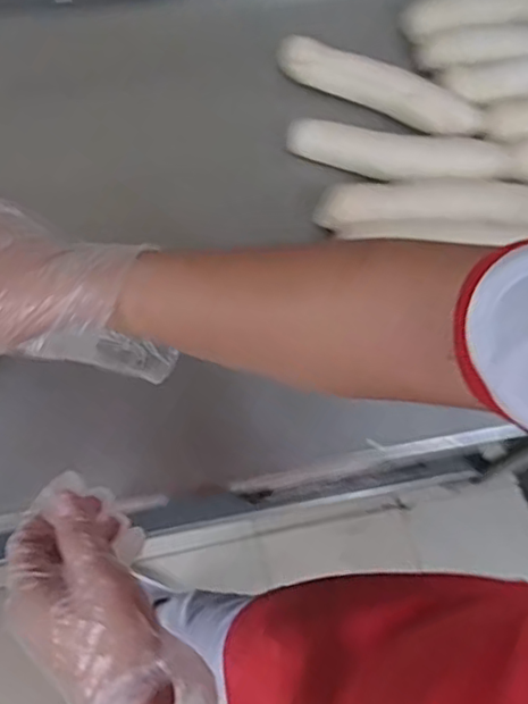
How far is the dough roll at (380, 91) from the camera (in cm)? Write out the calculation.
Edges: (279, 48), (483, 129)
True size ≈ 24.9 cm
Apparent size = √((483 - 279)² + (129 - 48)²) = 219 px
Focal length ≈ 680 px
Depth = focal length · true size / apparent size = 680 · 24.9 / 219 = 77.3 cm
